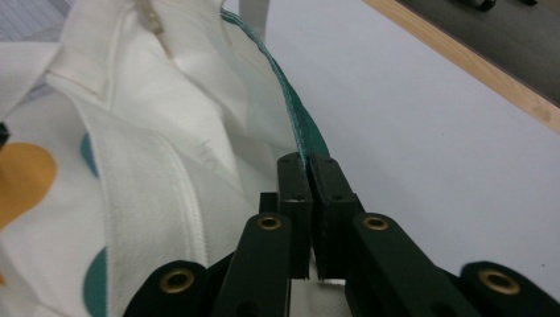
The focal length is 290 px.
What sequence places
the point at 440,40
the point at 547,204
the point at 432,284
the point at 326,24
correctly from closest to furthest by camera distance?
the point at 432,284
the point at 547,204
the point at 326,24
the point at 440,40

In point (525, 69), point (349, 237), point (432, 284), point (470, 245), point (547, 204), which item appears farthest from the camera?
point (525, 69)

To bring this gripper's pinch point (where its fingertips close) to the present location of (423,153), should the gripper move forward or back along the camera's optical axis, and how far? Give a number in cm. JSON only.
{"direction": "forward", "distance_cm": 18.4}

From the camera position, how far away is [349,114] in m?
0.306

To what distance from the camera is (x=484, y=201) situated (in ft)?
0.921

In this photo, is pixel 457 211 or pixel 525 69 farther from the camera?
pixel 525 69

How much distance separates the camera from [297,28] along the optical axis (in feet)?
1.171

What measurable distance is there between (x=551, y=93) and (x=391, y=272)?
5.595 feet

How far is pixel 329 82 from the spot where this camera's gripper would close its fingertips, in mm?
235

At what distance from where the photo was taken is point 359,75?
0.334m

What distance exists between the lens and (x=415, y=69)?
0.353 meters

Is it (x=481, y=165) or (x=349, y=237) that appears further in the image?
(x=481, y=165)

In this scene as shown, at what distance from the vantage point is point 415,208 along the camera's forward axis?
0.877ft

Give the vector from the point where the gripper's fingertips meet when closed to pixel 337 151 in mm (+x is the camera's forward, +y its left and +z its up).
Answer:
(171, -48, 13)

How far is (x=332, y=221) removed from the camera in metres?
0.077

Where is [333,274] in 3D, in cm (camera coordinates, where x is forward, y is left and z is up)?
(7.9, -1.5, -3.2)

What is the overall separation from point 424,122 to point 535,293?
29.5 cm

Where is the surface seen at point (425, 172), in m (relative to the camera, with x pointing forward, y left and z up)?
(0.287, -0.147, -0.014)

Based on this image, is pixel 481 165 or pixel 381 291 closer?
pixel 381 291

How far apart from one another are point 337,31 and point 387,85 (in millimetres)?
98

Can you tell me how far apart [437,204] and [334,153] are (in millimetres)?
108

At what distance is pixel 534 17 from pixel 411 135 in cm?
183.0

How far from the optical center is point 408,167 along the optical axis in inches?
11.28

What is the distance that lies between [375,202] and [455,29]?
1.489 meters

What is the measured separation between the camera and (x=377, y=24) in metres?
0.382

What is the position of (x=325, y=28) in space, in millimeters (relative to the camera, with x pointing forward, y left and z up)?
(364, -59, 165)

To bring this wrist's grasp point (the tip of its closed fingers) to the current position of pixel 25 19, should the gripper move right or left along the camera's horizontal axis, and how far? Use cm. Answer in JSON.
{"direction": "left", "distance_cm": 27.7}
